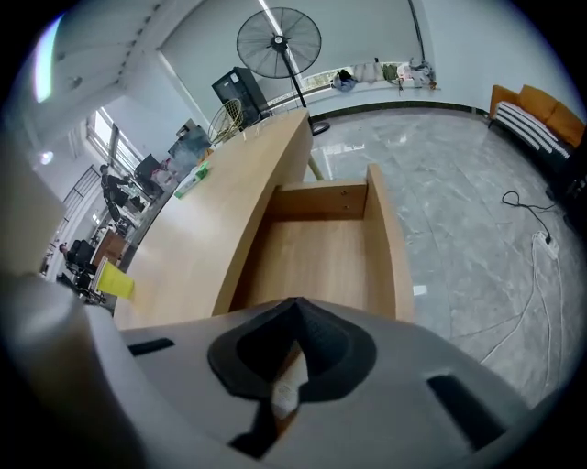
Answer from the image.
<question>What is the distance between the camera and the spot at pixel (342,196) (centimetres)?</question>
<answer>18.1 cm</answer>
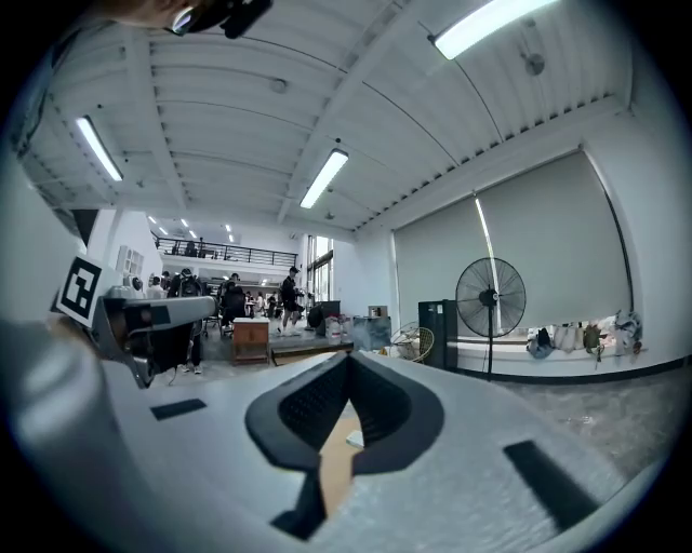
<question>What is the distance between the camera and the spot at pixel (204,228) (centimetres)?</question>
<answer>501.5 cm</answer>
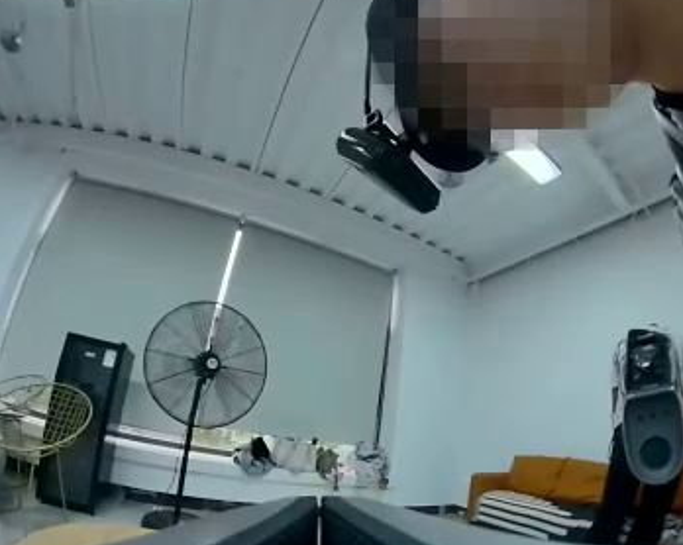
<question>What is the distance between the camera and the spot at pixel (546,489) (centimetres)?</question>
<answer>162.5 cm</answer>
